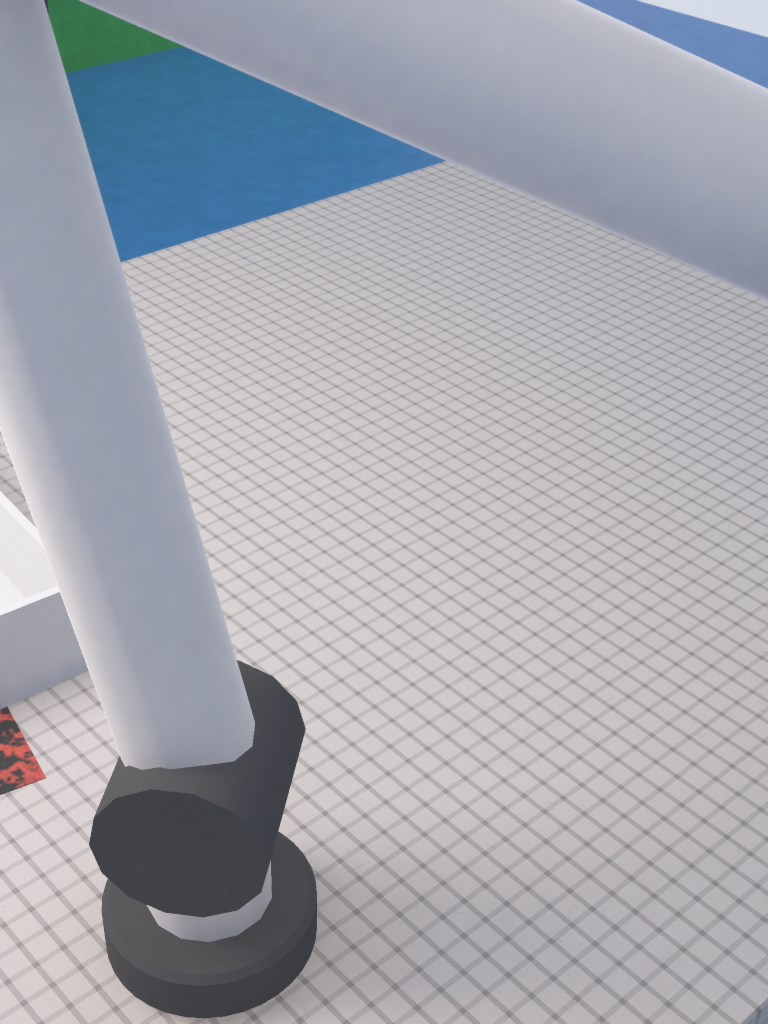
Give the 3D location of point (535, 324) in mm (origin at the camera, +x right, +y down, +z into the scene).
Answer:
(152, -188, 1413)

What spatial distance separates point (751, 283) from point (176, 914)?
0.44 meters

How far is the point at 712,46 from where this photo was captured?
5.03m

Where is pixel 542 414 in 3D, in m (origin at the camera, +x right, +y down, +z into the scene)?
(0.143, -0.088, 1.267)

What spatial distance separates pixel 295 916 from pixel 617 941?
0.603 feet

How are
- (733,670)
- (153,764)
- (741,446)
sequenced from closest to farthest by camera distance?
(153,764), (733,670), (741,446)

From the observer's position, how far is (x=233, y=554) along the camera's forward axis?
1.08 m

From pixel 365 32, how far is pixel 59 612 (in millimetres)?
547

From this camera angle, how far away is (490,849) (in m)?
0.84

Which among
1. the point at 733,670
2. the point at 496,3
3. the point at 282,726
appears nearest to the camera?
the point at 496,3

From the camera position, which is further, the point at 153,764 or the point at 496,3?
the point at 153,764

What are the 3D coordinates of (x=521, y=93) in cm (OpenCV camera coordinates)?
(4.7, -14.2, 47.9)

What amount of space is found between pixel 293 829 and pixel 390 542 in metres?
0.30

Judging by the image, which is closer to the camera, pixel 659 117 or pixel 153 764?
pixel 659 117

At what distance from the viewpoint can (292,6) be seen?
18.42 inches

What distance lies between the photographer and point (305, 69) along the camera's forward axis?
483 millimetres

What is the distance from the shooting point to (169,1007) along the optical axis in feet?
2.42

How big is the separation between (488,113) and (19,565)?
63.1 centimetres

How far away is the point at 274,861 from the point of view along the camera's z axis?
78.7 cm

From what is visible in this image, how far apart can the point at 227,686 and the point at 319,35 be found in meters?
0.32

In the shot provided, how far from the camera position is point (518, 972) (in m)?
0.77

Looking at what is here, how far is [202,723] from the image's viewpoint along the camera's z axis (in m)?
0.66
